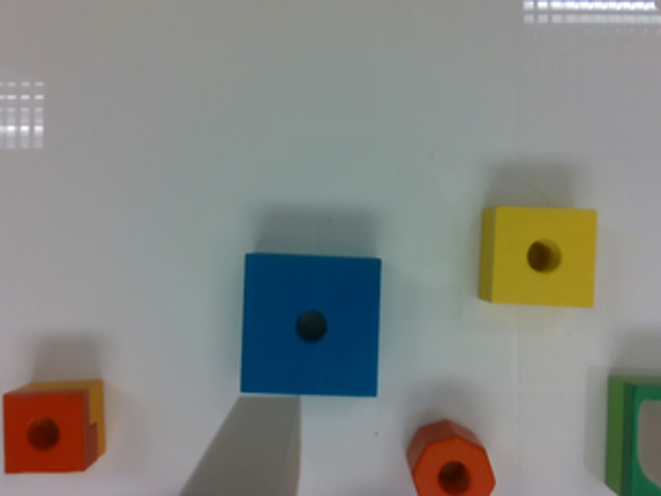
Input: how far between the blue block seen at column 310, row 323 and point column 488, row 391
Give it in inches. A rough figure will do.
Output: About 4 inches, straight-line.
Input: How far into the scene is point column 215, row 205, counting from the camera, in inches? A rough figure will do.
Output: It's roughly 14 inches from the lens.
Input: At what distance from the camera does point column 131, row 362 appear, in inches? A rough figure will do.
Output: It's 14 inches away.
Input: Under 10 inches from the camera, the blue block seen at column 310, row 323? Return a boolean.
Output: false
